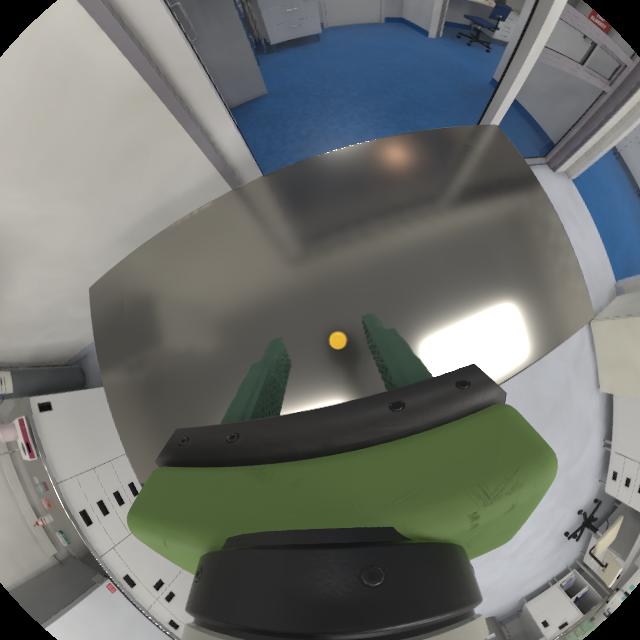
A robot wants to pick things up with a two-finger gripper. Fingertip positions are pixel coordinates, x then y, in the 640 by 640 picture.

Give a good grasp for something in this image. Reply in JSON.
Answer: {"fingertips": [[337, 325], [337, 353]]}

